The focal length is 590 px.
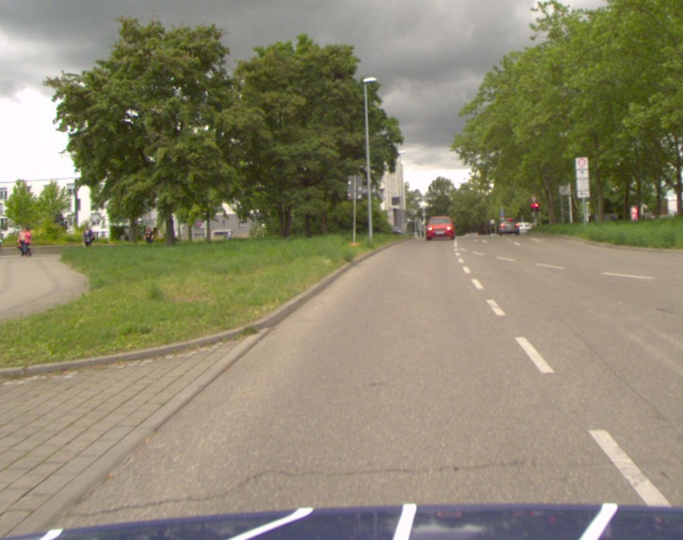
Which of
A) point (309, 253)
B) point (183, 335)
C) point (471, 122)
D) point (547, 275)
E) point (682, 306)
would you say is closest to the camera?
point (183, 335)

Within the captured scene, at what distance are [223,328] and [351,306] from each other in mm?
2777

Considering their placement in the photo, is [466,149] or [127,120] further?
[466,149]

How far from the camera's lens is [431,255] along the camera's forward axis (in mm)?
21173

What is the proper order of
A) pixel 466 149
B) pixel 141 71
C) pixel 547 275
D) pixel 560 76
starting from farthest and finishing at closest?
pixel 466 149 → pixel 560 76 → pixel 141 71 → pixel 547 275

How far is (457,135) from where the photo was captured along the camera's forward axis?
54.0m

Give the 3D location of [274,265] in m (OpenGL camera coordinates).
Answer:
(-1.72, 0.20, -16.61)

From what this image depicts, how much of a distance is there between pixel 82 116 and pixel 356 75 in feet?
45.1

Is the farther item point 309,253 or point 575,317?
point 309,253

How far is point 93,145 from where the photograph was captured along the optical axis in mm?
24683

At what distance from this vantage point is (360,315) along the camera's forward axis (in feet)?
31.1

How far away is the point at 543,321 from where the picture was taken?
27.1 ft

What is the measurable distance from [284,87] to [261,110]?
1.57 metres

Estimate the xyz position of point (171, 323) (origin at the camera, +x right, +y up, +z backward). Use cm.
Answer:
(-222, -68, -841)

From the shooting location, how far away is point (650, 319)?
26.5ft

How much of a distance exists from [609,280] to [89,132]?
69.1 feet

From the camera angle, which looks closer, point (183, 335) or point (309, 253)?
point (183, 335)

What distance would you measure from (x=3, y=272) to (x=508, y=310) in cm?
1750

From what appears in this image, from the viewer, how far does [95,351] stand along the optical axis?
6719mm

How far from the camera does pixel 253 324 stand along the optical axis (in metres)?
8.26

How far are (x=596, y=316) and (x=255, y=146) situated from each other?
2185cm

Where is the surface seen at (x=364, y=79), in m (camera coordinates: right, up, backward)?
(1.34, 10.14, -30.70)

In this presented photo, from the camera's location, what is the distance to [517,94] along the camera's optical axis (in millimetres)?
37016
